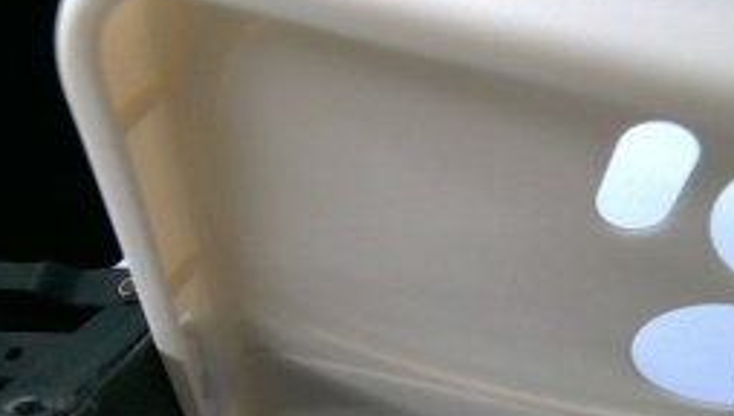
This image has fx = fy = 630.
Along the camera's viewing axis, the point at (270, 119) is 0.064 metres out.
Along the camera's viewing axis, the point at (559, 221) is 0.061 metres out.
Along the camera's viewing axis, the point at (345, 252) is 0.072 metres out.
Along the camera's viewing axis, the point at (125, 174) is 0.063 metres out.
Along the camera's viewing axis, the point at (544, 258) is 0.064 metres out.
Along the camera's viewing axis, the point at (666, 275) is 0.061 metres out.
